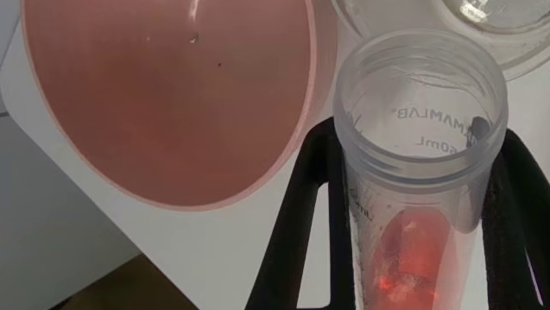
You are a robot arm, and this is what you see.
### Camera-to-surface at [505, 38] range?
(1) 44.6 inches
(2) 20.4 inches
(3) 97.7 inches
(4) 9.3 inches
4

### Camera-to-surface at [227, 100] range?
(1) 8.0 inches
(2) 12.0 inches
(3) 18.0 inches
2

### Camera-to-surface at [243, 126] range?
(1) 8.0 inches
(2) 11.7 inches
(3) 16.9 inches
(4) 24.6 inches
2

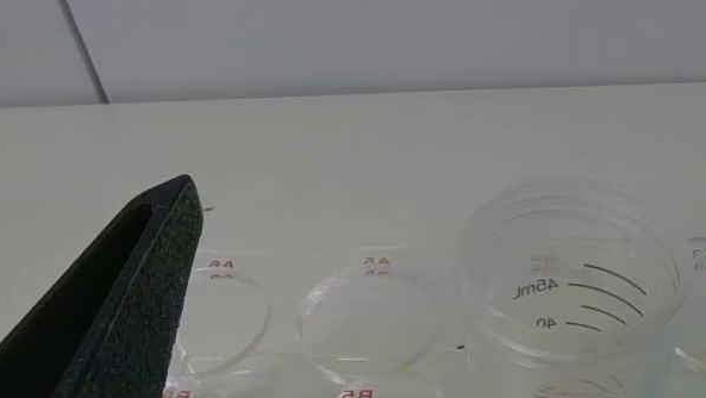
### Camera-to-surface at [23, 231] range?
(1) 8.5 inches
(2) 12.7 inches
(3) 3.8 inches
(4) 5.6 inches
2

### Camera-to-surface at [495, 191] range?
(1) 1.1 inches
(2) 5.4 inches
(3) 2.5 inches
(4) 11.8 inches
4

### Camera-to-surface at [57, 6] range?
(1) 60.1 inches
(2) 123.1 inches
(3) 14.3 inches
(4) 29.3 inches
3

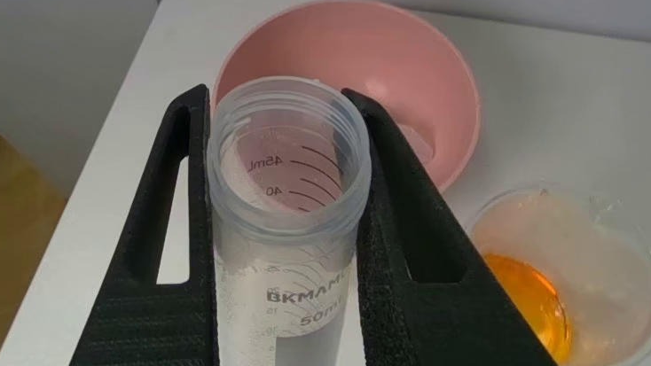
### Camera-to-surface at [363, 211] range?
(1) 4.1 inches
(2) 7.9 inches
1

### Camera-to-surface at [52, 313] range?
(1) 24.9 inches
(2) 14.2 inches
2

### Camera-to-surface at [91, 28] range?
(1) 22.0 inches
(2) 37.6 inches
1

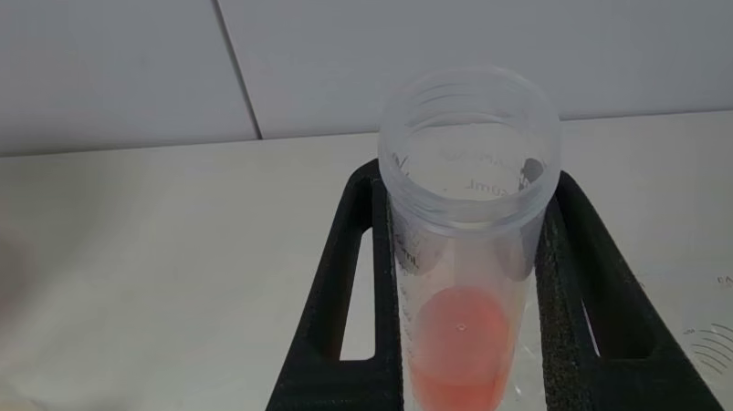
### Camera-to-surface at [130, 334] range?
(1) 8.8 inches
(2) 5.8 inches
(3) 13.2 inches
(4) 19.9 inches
3

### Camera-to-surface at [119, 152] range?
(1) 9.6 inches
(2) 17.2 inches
2

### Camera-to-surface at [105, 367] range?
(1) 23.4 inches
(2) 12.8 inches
2

